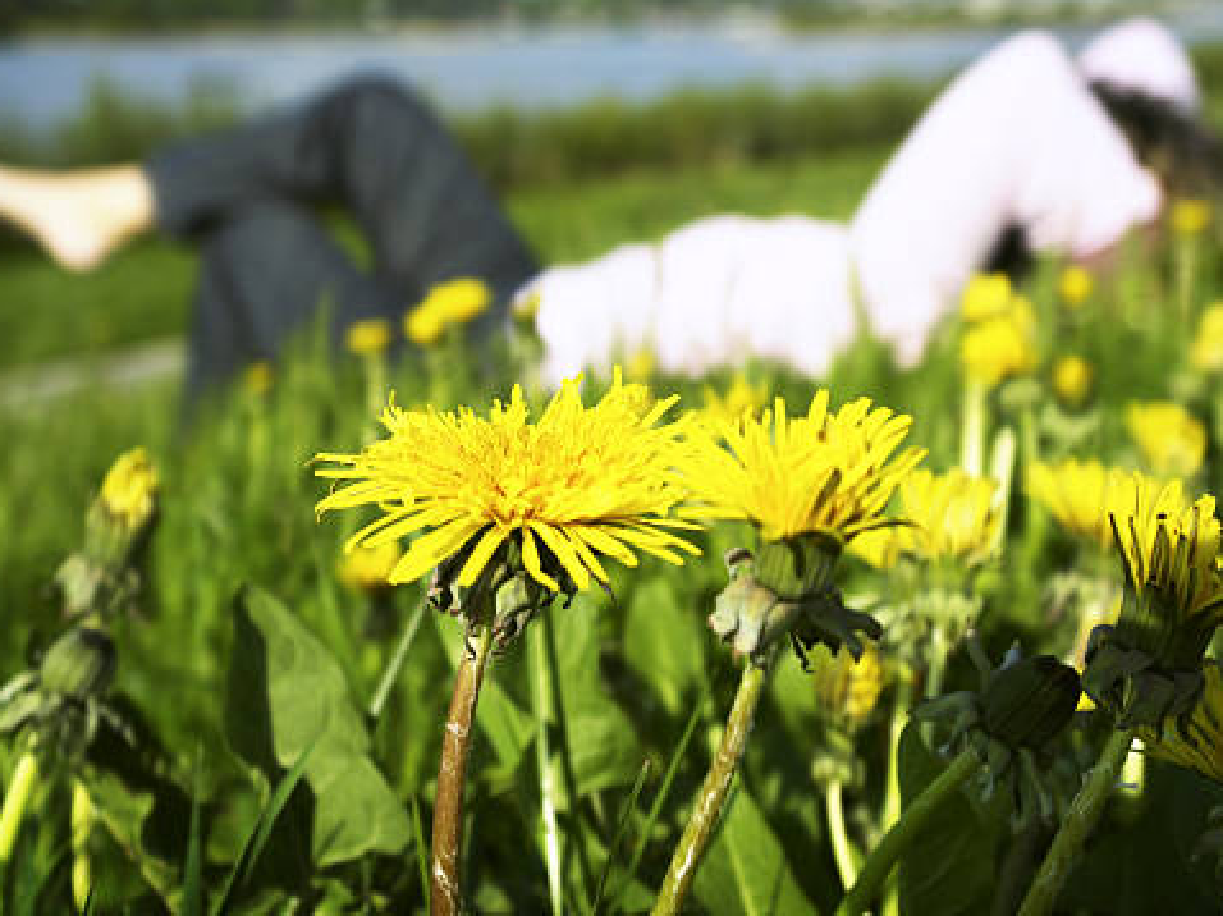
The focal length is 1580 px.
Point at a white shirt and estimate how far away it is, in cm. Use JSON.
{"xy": [886, 246], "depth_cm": 167.7}
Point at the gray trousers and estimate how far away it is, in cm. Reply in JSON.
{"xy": [292, 241], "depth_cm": 197.3}
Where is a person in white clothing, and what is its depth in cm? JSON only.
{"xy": [671, 287], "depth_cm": 169.9}
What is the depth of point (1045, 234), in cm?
174.9
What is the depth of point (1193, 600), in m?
0.703
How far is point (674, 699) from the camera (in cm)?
90.1
